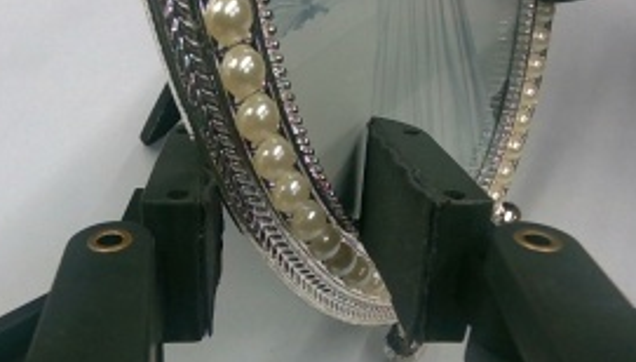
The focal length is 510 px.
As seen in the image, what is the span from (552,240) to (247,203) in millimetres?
46

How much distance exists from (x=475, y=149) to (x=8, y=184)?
0.159 m

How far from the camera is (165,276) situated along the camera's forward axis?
7.8cm

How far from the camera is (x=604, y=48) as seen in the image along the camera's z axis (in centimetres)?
23.9

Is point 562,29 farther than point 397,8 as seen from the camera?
Yes

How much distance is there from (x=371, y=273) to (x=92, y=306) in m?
0.060

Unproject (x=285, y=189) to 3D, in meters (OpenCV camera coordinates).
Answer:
(-0.006, 0.001, 0.086)

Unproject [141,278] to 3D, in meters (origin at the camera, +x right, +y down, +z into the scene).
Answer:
(-0.023, 0.013, 0.065)

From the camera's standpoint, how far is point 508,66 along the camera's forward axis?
152 mm

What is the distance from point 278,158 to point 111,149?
125 millimetres

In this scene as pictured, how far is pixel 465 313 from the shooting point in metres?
0.080

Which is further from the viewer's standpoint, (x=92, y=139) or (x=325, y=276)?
(x=92, y=139)

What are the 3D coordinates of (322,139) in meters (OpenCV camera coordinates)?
(0.001, -0.008, 0.101)

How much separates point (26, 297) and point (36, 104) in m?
0.088

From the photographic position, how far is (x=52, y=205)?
169mm

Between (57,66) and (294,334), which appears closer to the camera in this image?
(294,334)

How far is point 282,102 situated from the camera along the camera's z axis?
0.274 feet

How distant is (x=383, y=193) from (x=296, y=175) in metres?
0.018

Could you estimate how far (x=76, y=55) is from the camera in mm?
218

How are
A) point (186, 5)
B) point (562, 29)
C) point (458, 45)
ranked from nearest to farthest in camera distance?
point (186, 5)
point (458, 45)
point (562, 29)

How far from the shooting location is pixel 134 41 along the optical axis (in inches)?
8.89

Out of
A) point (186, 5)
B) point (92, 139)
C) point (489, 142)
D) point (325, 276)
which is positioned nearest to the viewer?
point (186, 5)

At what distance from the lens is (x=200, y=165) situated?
0.283 ft
